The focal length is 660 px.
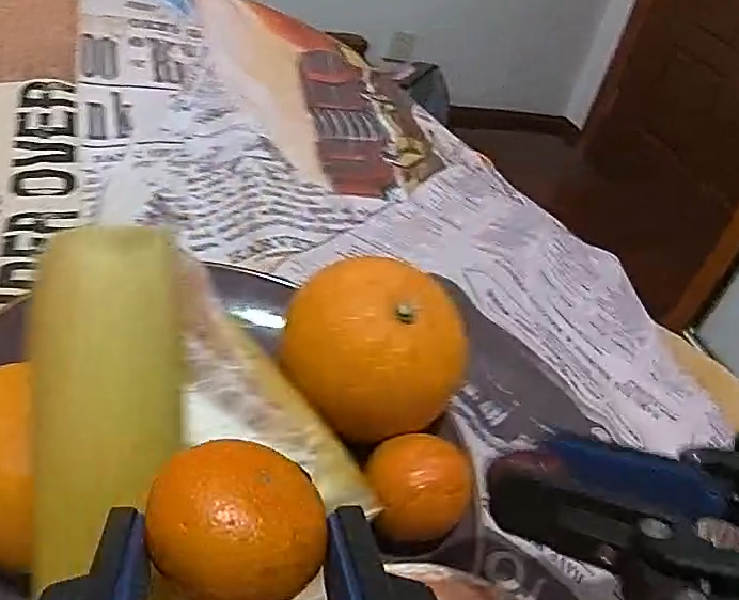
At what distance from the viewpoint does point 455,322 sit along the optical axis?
238 millimetres

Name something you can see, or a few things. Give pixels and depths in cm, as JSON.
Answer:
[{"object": "long green-yellow stalk", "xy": [104, 399], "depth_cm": 13.0}, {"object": "little tangerine", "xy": [419, 487], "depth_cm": 20.7}]

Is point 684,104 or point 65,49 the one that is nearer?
point 65,49

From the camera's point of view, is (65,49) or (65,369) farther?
(65,49)

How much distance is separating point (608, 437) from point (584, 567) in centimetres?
8.7

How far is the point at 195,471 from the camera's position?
10.8 cm

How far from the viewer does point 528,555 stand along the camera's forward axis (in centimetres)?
22.6

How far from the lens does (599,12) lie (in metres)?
2.130

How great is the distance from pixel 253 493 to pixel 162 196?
0.976 feet

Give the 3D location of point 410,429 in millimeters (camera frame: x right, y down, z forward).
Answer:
(15, 44, 225)

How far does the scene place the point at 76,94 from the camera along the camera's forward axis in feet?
1.405

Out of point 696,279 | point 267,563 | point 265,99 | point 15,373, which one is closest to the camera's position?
point 267,563

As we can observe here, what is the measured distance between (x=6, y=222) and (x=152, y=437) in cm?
25.1

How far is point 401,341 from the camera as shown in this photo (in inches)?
8.53

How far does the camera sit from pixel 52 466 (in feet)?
0.417

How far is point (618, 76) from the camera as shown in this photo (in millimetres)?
2154

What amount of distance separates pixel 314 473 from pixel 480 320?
0.535 feet

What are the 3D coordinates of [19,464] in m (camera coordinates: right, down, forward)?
(-0.088, 0.041, 0.146)
